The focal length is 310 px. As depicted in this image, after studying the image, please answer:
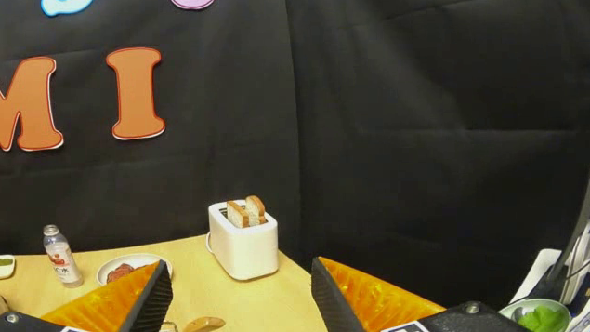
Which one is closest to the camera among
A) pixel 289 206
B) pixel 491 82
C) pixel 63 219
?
pixel 491 82

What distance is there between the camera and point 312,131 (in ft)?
3.23

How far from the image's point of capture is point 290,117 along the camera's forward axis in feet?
3.35

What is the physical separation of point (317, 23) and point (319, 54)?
0.12 meters

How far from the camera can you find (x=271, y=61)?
0.94 meters

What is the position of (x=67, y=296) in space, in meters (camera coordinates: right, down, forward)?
(-0.493, 0.371, 0.475)

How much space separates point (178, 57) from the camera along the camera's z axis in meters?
0.77

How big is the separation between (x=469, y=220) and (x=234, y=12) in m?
0.97

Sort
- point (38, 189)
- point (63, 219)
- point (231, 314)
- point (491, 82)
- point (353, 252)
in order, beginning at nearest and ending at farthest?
point (231, 314)
point (491, 82)
point (38, 189)
point (63, 219)
point (353, 252)

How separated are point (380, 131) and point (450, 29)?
0.37 m

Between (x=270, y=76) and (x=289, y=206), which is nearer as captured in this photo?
(x=270, y=76)

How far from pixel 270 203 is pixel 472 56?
0.82 m

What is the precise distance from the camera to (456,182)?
66.1cm

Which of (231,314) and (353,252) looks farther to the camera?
(353,252)

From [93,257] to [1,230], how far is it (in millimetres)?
342

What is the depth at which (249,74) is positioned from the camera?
2.970 ft

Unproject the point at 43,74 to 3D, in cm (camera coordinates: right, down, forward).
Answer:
(-67.3, -26.5, 55.3)

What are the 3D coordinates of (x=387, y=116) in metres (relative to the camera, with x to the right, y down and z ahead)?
(0.257, -0.143, 0.774)

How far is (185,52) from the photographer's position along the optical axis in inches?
30.56

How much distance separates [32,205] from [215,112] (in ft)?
2.19

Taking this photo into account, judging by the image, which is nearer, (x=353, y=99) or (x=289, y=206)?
(x=353, y=99)

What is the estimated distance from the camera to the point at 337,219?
96.4 centimetres

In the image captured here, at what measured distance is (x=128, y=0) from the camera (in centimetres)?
63.7
